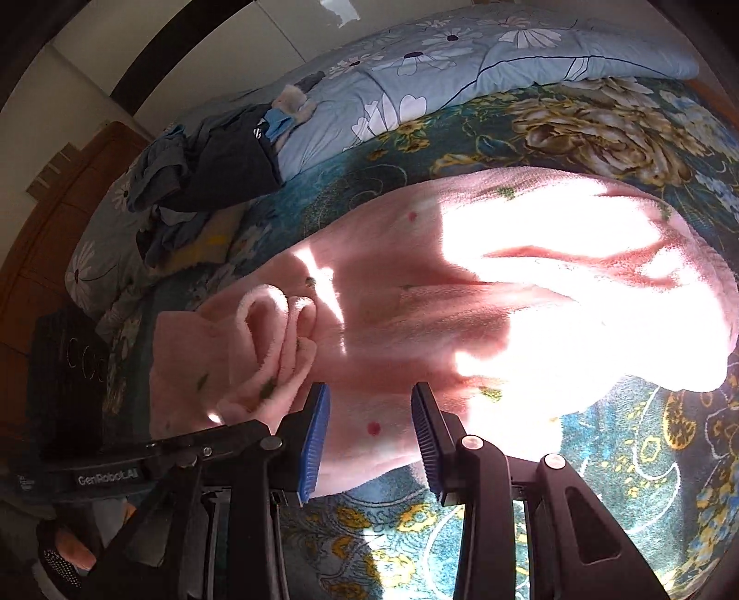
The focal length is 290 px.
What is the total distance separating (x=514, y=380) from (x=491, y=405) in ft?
0.058

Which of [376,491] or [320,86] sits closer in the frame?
[376,491]

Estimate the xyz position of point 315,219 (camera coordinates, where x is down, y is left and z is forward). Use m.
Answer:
(-0.120, 0.066, 0.331)

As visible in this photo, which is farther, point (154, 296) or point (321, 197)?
point (154, 296)

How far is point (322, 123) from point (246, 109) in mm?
201

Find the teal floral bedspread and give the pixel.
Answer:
(624, 462)

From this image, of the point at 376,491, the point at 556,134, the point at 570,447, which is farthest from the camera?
the point at 556,134

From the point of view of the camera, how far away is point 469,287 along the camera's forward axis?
0.155 metres

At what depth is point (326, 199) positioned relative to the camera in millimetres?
339

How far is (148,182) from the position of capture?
0.304 m

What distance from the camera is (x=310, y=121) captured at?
1.274 ft

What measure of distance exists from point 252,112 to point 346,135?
0.221m

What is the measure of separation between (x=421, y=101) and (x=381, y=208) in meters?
0.240

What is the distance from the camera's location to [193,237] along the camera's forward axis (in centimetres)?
40.8

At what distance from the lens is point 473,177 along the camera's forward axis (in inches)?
6.58

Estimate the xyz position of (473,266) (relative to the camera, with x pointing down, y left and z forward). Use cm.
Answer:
(-3.0, -6.2, 15.7)

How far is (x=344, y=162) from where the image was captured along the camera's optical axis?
0.359 metres

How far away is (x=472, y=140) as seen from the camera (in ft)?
0.865
